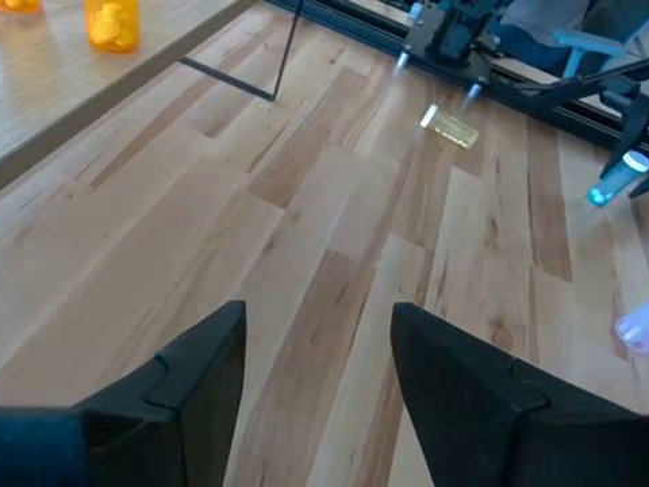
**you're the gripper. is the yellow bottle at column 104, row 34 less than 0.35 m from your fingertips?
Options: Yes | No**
Yes

